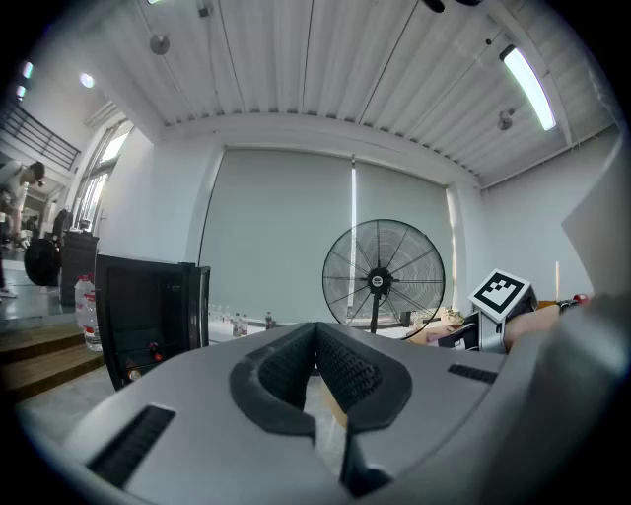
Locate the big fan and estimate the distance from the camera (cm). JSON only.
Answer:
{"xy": [383, 281], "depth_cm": 86.0}

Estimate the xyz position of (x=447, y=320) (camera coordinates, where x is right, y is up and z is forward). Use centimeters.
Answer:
(193.1, -102.9, 166.8)

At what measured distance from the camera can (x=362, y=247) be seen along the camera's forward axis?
3.174 feet

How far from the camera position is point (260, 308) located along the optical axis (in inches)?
60.88

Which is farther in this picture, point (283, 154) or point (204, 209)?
point (283, 154)

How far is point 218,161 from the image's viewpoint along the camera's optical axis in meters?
1.64

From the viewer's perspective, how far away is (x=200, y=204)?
1461 millimetres

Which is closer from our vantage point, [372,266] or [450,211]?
[372,266]

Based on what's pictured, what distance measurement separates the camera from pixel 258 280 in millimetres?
1579

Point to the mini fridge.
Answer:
(148,317)

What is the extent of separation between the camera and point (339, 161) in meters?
1.87

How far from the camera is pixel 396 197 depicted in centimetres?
190.7

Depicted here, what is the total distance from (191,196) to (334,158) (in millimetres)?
1869

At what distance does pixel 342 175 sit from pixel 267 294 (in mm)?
1753

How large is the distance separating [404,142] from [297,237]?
206.6 centimetres

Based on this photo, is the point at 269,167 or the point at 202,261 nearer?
the point at 202,261

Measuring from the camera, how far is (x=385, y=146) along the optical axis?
5.401ft

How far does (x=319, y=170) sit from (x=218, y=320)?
2.19 m

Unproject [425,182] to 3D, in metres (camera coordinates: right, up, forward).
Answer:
(1.810, 1.116, 2.031)
